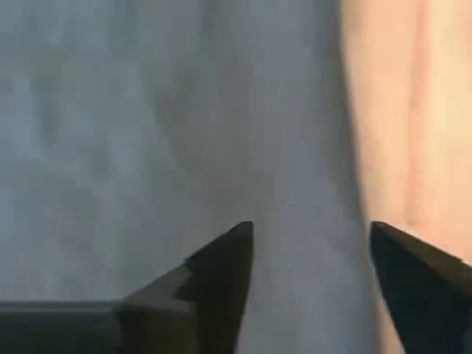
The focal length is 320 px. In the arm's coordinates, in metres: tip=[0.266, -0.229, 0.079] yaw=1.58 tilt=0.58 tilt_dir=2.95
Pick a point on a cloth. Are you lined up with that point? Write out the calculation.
Cloth: at (158, 129)
Spot straight below the gripper: (282, 242)
Offset right in the image ≈ -0.077 m
Offset up in the image ≈ 0.069 m
Image right, in the arm's axes = (cos(yaw), sin(yaw)) = (cos(1.58), sin(1.58)) = (-0.009, 1.000)
Image up, in the arm's axes = (-sin(yaw), cos(yaw)) = (-1.000, -0.009)
Move = offset right · image right + offset up · image up = -0.077 · (-0.009, 1.000) + 0.069 · (-1.000, -0.009) = (-0.068, -0.078) m
New position = tip + move = (0.266, -0.229) + (-0.068, -0.078) = (0.198, -0.307) m
Distance to move = √((-0.068)² + (-0.078)²) = 0.103 m
Lined up (within 0.02 m)? 0.103 ≥ 0.02, so no
